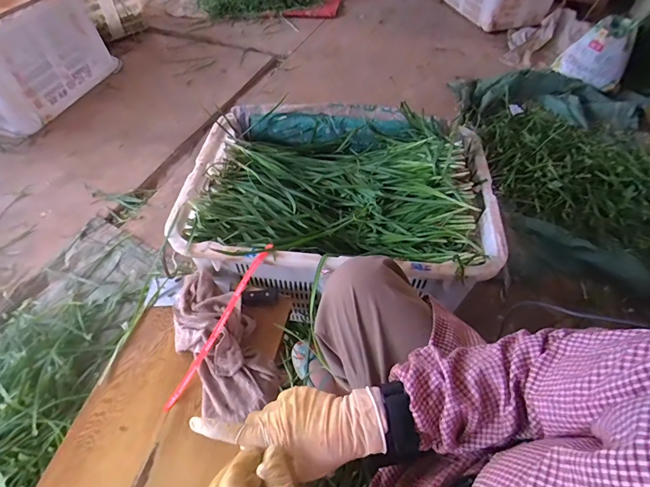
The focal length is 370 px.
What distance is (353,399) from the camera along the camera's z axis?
39.6cm

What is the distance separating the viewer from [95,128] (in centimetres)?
150.2

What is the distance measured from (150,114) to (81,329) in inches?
40.20

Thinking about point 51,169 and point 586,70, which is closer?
point 51,169

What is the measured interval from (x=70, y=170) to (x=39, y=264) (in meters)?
0.431

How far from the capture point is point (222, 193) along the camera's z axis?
2.792 feet

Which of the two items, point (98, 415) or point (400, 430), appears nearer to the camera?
point (400, 430)

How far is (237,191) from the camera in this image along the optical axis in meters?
0.859

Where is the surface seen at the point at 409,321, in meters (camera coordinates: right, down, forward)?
(0.119, 0.109, 0.515)

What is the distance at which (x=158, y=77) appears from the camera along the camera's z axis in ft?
6.047

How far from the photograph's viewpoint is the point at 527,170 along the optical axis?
1401 millimetres

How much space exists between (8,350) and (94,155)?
804 mm

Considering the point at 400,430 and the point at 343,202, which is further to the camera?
the point at 343,202

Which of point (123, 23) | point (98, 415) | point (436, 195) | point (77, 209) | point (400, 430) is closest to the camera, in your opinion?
point (400, 430)

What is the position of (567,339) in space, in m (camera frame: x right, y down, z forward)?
(0.243, 0.097, 0.369)

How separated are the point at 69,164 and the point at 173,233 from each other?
977 millimetres

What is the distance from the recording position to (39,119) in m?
1.510

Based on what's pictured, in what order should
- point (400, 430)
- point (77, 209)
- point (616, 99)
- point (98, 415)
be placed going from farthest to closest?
point (616, 99)
point (77, 209)
point (98, 415)
point (400, 430)

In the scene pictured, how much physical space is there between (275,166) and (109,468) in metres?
0.681

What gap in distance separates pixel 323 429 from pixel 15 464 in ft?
2.510

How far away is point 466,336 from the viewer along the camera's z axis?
523 mm

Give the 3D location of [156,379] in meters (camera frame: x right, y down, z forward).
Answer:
(-0.309, 0.250, 0.675)

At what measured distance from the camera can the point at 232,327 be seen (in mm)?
703
